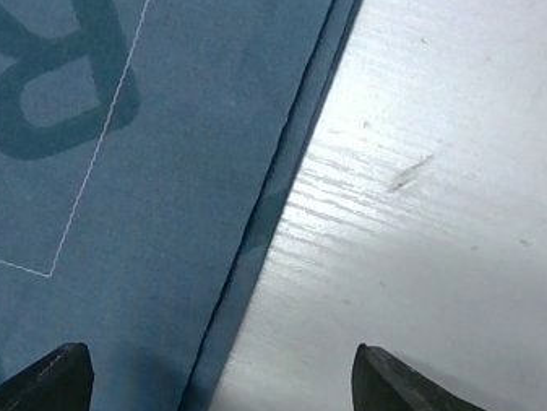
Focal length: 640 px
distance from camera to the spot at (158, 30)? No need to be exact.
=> around 0.17 metres
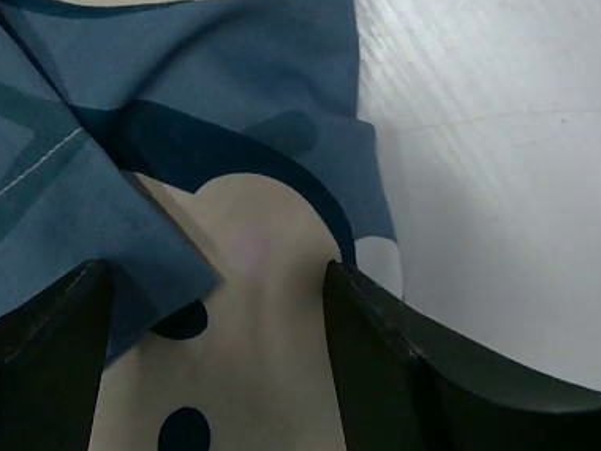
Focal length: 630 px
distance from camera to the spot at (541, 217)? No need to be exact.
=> around 0.16 metres
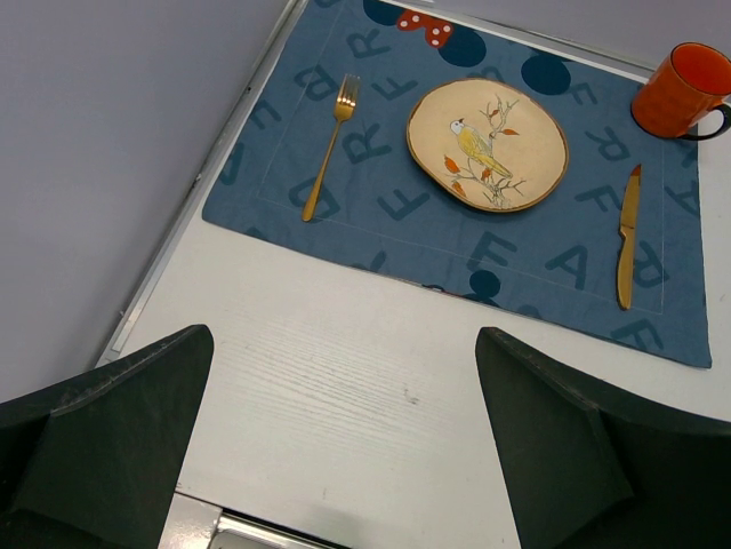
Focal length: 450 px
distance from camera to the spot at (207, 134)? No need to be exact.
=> around 0.56 metres
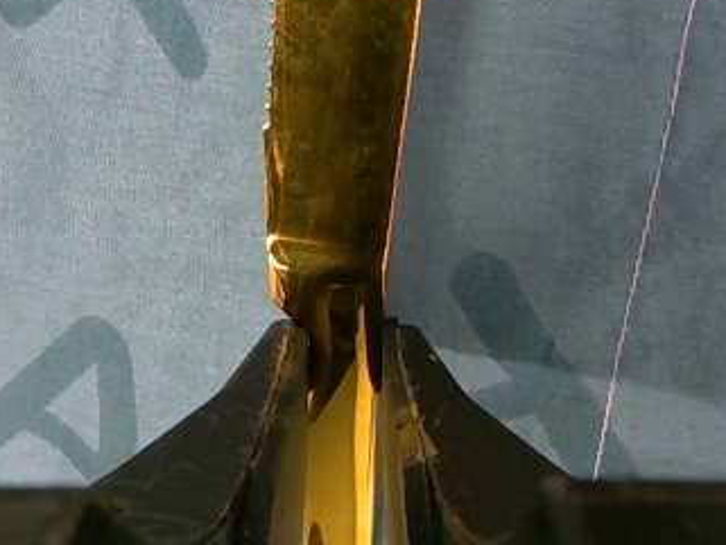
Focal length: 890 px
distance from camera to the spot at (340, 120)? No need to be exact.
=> around 0.12 metres
